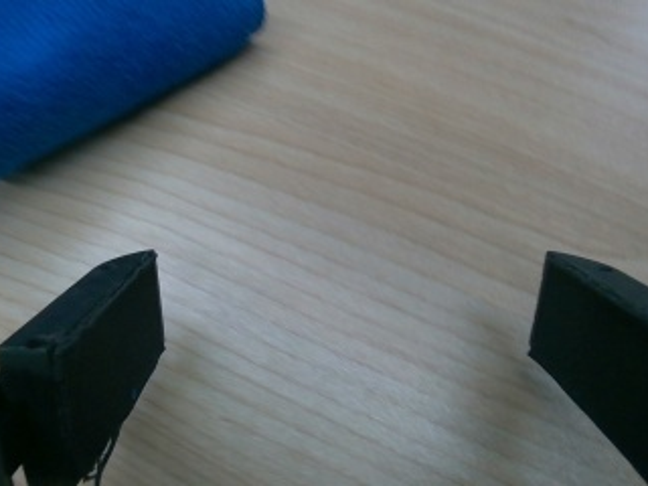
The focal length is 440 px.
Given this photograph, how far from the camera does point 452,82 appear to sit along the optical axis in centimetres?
15.2

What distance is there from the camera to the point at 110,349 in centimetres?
6.7

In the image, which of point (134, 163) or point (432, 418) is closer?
point (432, 418)

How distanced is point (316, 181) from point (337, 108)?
0.030 meters

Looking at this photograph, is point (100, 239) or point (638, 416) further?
point (100, 239)

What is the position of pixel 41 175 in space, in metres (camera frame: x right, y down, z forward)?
(-0.085, -0.020, 0.129)

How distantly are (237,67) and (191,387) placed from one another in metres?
0.107

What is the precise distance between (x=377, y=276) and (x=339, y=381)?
2.9cm

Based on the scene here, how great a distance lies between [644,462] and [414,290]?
5.9cm

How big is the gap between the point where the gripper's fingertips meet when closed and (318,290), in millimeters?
9

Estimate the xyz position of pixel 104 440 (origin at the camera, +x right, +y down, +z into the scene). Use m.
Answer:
(-0.034, 0.031, 0.066)

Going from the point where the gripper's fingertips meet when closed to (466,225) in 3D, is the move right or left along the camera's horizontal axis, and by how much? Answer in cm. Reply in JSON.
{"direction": "right", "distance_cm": 3.5}

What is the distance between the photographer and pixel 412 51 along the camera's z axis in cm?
15.9

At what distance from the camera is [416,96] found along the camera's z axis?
149mm

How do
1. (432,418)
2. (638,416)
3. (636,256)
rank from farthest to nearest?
1. (636,256)
2. (432,418)
3. (638,416)

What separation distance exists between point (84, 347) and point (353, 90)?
4.69 inches

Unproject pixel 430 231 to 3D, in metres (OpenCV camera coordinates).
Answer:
(0.030, -0.003, 0.124)

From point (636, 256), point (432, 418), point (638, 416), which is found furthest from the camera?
point (636, 256)

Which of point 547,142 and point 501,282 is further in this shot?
point 547,142

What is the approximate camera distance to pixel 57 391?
0.182 feet

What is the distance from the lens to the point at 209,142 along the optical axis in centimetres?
13.6

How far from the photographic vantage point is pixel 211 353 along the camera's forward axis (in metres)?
0.107

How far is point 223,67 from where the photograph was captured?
0.498 feet

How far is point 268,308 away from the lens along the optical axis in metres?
0.112

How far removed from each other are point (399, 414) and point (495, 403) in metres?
0.023

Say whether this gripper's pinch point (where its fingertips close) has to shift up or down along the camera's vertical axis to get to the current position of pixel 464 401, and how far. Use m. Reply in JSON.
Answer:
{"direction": "down", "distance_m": 0.031}

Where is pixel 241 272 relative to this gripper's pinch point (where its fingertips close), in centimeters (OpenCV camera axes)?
(-2.7, 0.1, 0.4)
